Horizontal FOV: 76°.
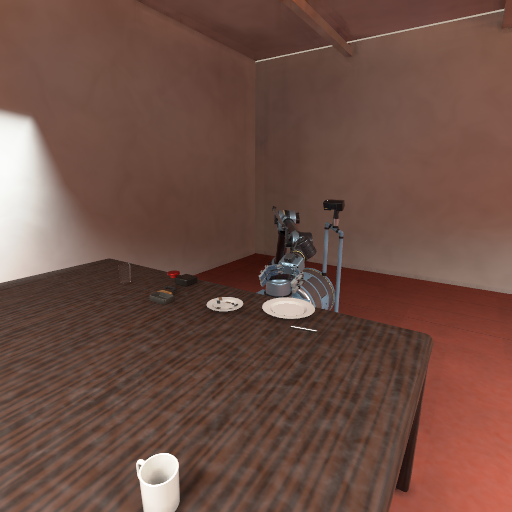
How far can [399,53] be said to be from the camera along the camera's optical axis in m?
4.314

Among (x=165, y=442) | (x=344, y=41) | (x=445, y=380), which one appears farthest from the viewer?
(x=344, y=41)

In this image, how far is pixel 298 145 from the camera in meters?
5.334

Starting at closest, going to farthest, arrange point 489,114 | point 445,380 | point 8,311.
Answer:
point 8,311 < point 445,380 < point 489,114

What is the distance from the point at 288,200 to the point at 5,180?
12.875 feet

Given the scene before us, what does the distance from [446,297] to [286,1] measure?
145.85 inches

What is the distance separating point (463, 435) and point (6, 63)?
4205 millimetres

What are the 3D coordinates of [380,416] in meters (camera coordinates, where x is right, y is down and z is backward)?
(0.376, 0.484, -0.993)

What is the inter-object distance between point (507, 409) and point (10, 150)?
418.4cm

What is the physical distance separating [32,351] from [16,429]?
478mm

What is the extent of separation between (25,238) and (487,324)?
4.502 metres

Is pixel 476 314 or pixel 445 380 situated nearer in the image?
pixel 445 380

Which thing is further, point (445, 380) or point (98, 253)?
point (98, 253)

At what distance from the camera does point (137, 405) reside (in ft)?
3.390

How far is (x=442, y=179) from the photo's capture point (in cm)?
433.3

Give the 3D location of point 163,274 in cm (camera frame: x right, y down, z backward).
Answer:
(-66.4, 13.3, -236.2)

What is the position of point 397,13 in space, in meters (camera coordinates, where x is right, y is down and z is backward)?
(1.619, -2.774, -3.765)

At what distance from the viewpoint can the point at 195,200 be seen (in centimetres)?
468.0

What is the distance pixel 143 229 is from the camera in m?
4.003

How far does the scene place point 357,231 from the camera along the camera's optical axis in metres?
5.088

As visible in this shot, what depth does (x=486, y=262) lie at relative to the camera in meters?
4.251

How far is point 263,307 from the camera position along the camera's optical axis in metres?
1.749

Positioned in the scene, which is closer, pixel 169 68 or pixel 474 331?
pixel 474 331
